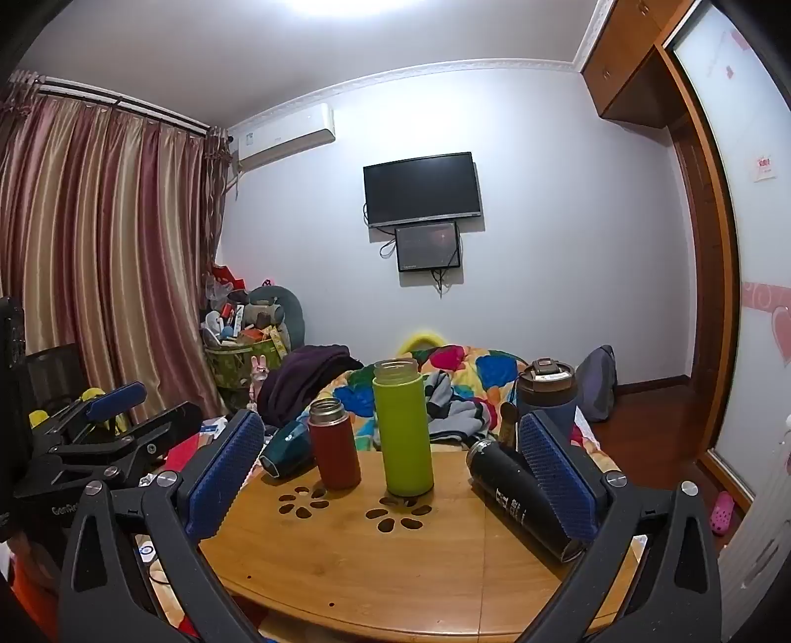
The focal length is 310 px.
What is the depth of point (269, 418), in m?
1.020
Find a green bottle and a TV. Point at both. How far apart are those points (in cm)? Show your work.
Green bottle: pixel (399, 396), depth ≈ 34.4 cm
TV: pixel (426, 188), depth ≈ 180.8 cm
Difference in the image plane ≈ 100.1 cm
Depth difference = 180.8 - 34.4 = 146.4 cm
Straight-line distance = √(difference in the image plane² + depth difference²) = √(100.1² + 146.4²) = 177.3 cm
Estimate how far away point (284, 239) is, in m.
2.157
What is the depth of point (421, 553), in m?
0.254
